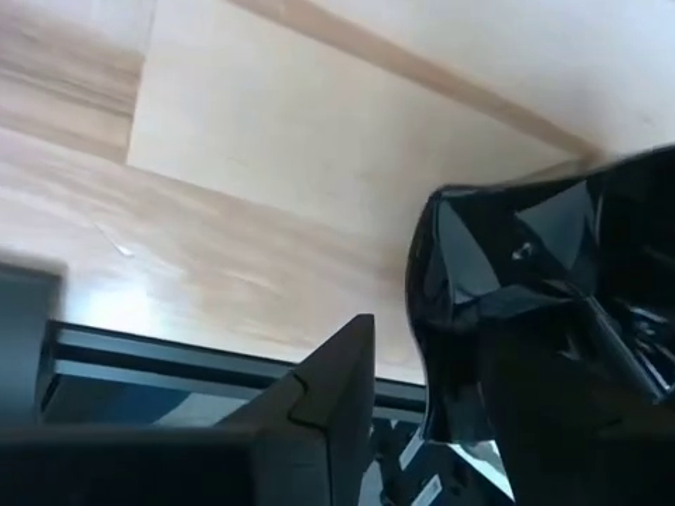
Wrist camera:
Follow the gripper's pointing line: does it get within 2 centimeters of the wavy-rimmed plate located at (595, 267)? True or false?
False
